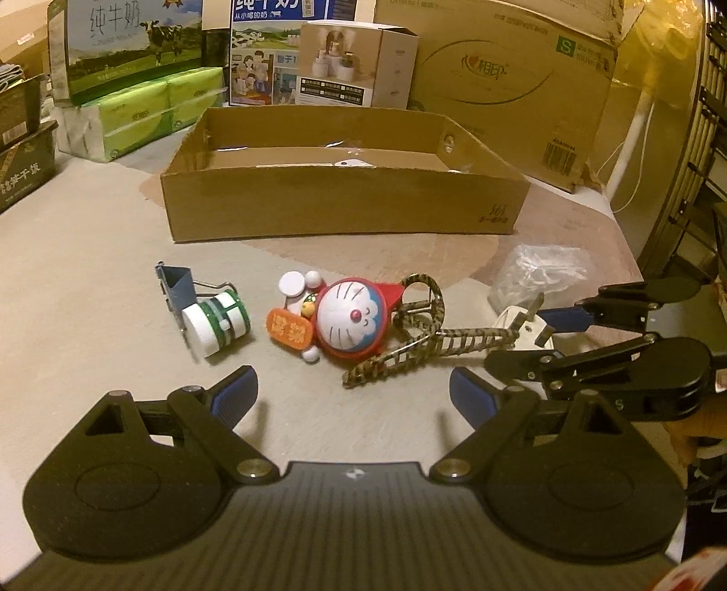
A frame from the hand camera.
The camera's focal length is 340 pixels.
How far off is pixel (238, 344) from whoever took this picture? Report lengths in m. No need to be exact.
0.20 m
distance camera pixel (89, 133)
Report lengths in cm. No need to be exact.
35 cm
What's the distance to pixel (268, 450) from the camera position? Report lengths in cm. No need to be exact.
15 cm
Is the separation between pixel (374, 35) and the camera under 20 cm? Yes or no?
no
